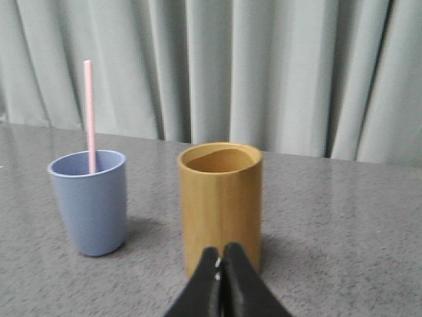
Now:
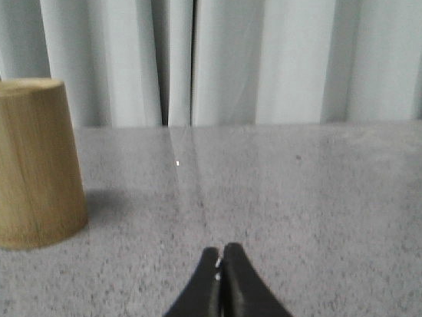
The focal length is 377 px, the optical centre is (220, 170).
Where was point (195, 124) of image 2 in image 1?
[360, 159]
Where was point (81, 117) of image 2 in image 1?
[250, 140]
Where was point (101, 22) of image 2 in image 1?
[282, 55]
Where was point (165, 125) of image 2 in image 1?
[327, 157]
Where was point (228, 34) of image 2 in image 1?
[414, 71]
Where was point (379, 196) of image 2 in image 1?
out of view
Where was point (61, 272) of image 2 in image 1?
out of view
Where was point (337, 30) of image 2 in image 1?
out of view
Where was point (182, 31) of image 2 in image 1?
[362, 68]
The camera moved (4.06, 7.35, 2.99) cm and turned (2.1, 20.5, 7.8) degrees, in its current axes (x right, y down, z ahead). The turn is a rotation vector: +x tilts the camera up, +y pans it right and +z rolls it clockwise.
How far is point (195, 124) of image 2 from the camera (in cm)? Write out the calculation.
Match in image 1: (360, 159)
Lens distortion: small
Without the rotation = (360, 159) rotated by (-2.1, -20.5, -7.8) degrees = (218, 164)
Shift in y = 164 - 124 = 40 px
Pixels from centre = 164 - 170 = -6 px
Depth = (focal length · move down - pixels from centre · move ahead) / shift = (377 · 7.35 - (-6) · 2.99) / 40 = (2770.95 - (-17.94)) / 40 = 2788.89 / 40 = 69.7 cm
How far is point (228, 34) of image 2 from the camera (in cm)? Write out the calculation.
Match in image 1: (414, 71)
Lens distortion: small
Without the rotation = (414, 71) rotated by (-2.1, -20.5, -7.8) degrees = (252, 81)
Shift in y = 81 - 34 = 47 px
Pixels from centre = 81 - 170 = -89 px
Depth = (focal length · move down - pixels from centre · move ahead) / shift = (377 · 7.35 - (-89) · 2.99) / 47 = (2770.95 - (-266.11)) / 47 = 3037.06 / 47 = 64.6 cm
